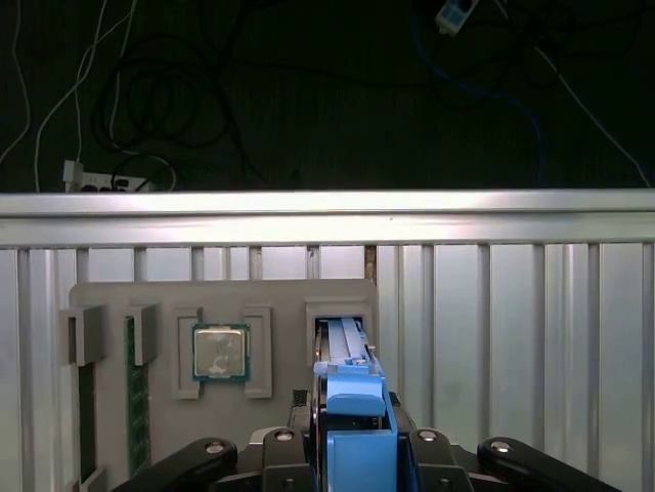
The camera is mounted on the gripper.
Input: depth of the CPU at pixel (222, 352)
Output: Somewhere near 26 cm.
Input: depth of the ribbed aluminium worktop at pixel (512, 339)
Output: Somewhere near 29 cm.
Input: depth of the grey holder tray at pixel (277, 297)
Output: Somewhere near 27 cm.
Input: depth of the disk at pixel (353, 394)
Output: Somewhere near 13 cm.
Input: depth of point (231, 198)
Output: Somewhere near 28 cm.
Input: depth of point (419, 458)
Output: Somewhere near 10 cm.
